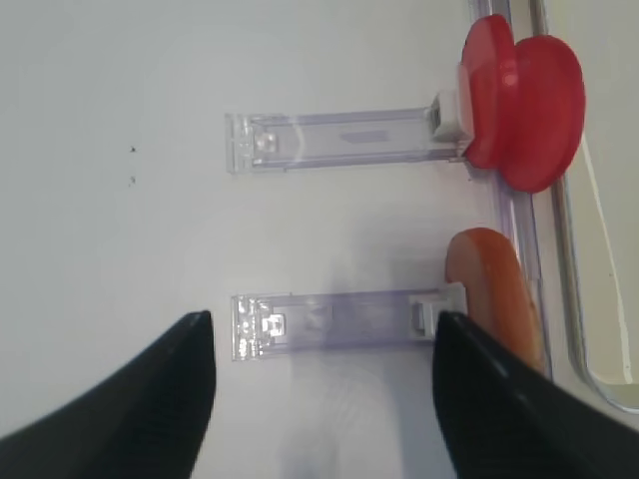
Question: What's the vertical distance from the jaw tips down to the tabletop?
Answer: The fingertips are 18.0 centimetres off the tabletop.

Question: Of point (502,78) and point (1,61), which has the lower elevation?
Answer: The one that's lower is point (1,61).

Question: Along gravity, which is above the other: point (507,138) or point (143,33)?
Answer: The one that's higher is point (507,138).

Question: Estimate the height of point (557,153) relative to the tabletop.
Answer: Relative to the tabletop, the height of point (557,153) is 6.9 centimetres.

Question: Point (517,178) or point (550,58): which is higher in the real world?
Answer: Of point (517,178) and point (550,58), point (550,58) is higher.

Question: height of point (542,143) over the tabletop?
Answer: Relative to the tabletop, the height of point (542,143) is 6.4 centimetres.

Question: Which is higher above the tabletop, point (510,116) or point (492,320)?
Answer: Of point (510,116) and point (492,320), point (492,320) is higher.

